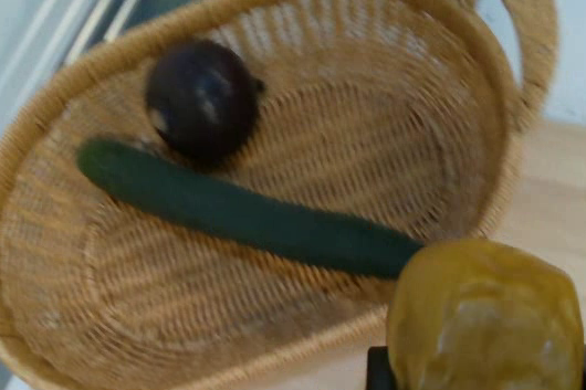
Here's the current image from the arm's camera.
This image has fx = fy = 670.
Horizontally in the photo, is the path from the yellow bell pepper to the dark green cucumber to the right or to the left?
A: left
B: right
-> A: left
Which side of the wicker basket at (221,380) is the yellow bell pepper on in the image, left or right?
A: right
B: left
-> A: right
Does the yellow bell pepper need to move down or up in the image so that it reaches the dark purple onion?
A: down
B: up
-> B: up
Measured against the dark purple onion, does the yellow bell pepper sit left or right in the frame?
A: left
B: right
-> B: right
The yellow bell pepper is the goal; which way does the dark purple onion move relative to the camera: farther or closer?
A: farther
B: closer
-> B: closer
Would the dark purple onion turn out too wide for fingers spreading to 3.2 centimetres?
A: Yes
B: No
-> A: Yes
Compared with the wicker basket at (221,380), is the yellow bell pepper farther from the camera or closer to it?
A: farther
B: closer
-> B: closer
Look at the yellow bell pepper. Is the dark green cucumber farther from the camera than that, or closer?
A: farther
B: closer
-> A: farther
